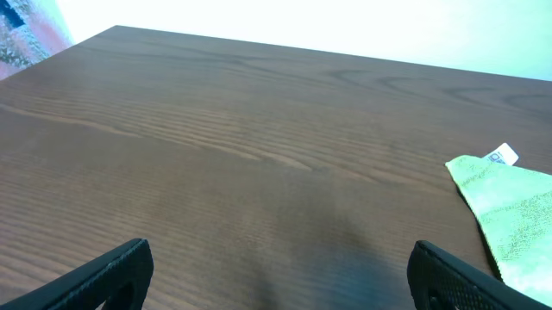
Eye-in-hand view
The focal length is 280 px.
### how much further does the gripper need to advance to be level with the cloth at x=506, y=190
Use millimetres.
163 mm along the approach axis.

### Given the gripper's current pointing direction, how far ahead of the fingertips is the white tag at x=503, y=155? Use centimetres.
The white tag at x=503, y=155 is 24.6 cm ahead.

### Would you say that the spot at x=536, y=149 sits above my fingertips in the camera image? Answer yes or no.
Yes.

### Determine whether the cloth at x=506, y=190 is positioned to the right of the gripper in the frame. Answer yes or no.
Yes.

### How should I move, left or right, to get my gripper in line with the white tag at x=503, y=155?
Right.

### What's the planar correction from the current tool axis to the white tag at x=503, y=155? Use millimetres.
It's 286 mm to the right and 82 mm down in the gripper's frame.

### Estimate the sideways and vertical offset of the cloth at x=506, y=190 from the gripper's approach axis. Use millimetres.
To line the gripper up with the cloth at x=506, y=190 in its own frame, it should move 229 mm to the right and 81 mm down.

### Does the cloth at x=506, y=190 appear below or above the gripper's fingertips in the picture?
In the picture, the cloth at x=506, y=190 is above the gripper's fingertips.

